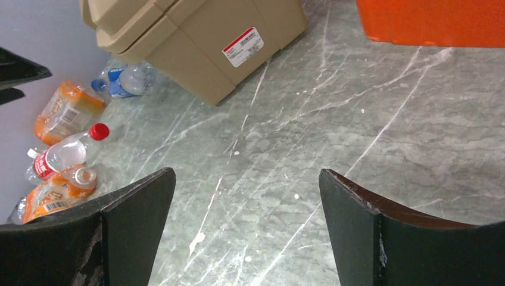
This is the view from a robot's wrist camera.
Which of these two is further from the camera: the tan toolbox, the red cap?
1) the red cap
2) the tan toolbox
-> 1)
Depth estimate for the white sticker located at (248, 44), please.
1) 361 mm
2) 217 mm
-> 1)
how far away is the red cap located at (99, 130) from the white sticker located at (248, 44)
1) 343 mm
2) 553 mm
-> 1)
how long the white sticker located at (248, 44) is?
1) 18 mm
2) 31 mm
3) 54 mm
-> 3)
